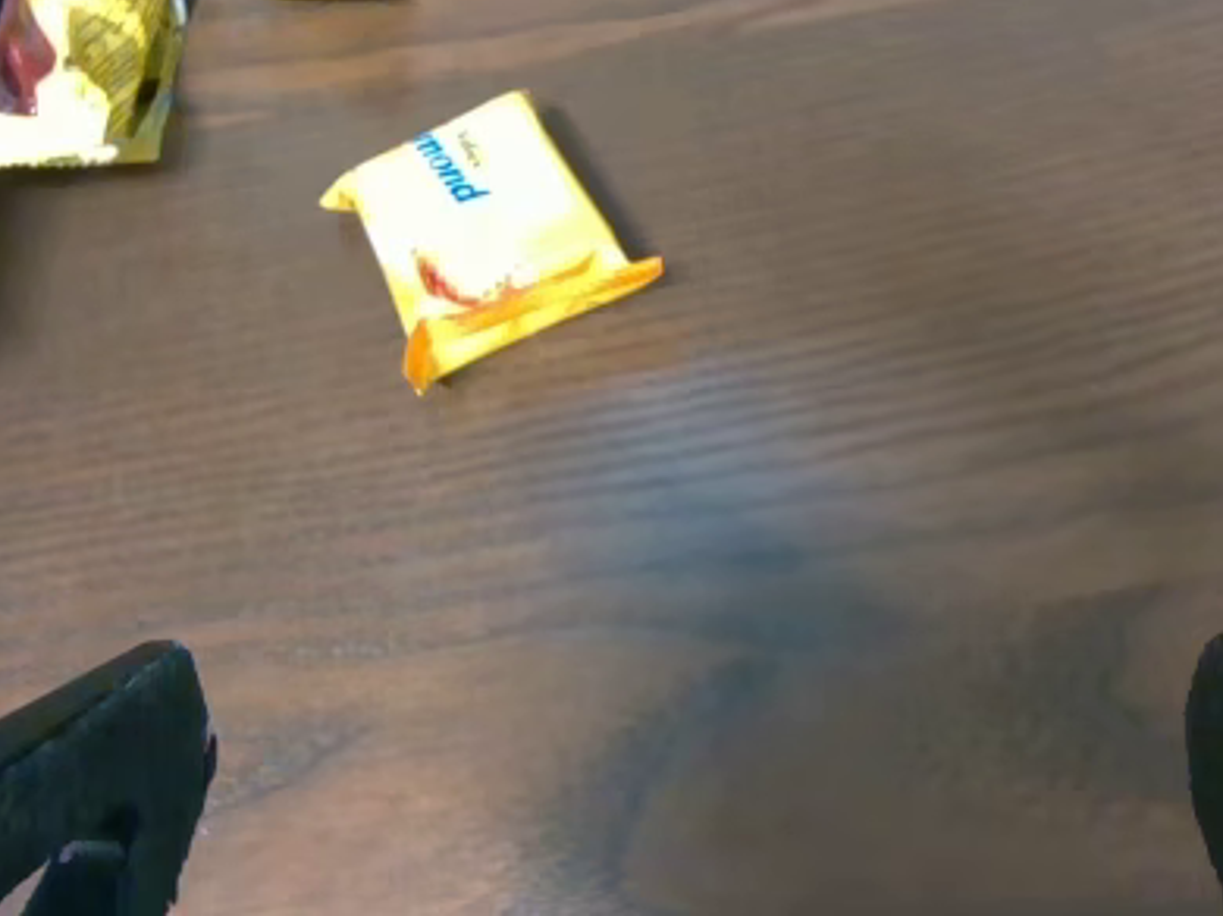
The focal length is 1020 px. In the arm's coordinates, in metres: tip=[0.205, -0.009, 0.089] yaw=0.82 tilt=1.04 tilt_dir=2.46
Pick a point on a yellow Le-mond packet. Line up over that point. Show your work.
Yellow Le-mond packet: at (490, 236)
Where the gripper would land: (741, 875)
Offset right in the picture ≈ -0.052 m
Offset up in the picture ≈ 0.125 m
Picture right, in the arm's axes = (cos(yaw), sin(yaw)) = (cos(0.82), sin(0.82)) = (0.682, 0.731)
Picture up, in the arm's axes = (-sin(yaw), cos(yaw)) = (-0.731, 0.682)
Move = offset right × picture right + offset up × picture up = -0.052 × (0.682, 0.731) + 0.125 × (-0.731, 0.682) = (-0.127, 0.047) m
New position = tip + move = (0.205, -0.009) + (-0.127, 0.047) = (0.078, 0.038) m
Length of the move = √((-0.127)² + 0.047²) = 0.135 m
Lined up already (within 0.02 m)? 0.135 ≥ 0.02, so no
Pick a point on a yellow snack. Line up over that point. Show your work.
Yellow snack: at (67, 101)
Where the gripper would land: (741, 875)
Offset right in the picture ≈ -0.168 m
Offset up in the picture ≈ 0.173 m
Picture right, in the arm's axes = (cos(yaw), sin(yaw)) = (cos(0.82), sin(0.82)) = (0.682, 0.731)
Picture up, in the arm's axes = (-sin(yaw), cos(yaw)) = (-0.731, 0.682)
Move = offset right × picture right + offset up × picture up = -0.168 × (0.682, 0.731) + 0.173 × (-0.731, 0.682) = (-0.241, -0.005) m
New position = tip + move = (0.205, -0.009) + (-0.241, -0.005) = (-0.036, -0.014) m
Length of the move = √((-0.241)² + (-0.005)²) = 0.241 m
Lined up already (within 0.02 m)? 0.241 ≥ 0.02, so no
